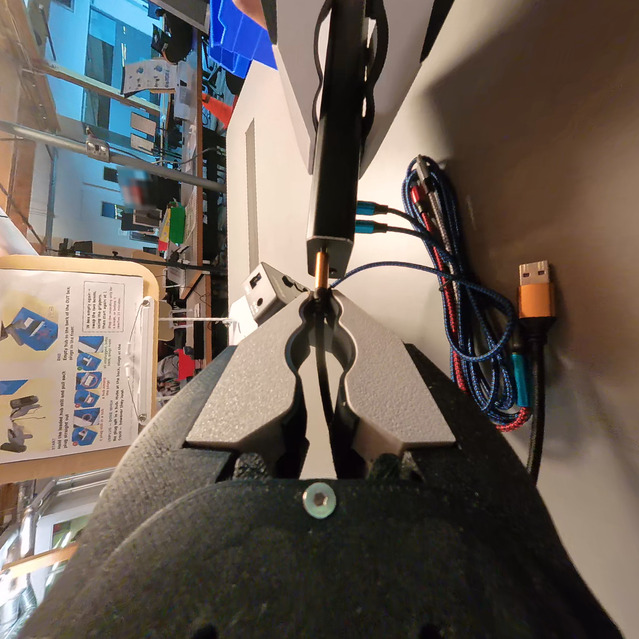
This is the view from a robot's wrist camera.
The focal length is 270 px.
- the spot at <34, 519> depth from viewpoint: 173.6 in
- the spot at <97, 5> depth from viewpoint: 188.6 in
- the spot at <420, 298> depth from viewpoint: 7.8 in
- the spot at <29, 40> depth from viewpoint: 176.4 in
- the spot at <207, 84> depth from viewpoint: 178.9 in
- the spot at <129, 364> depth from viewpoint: 17.7 in
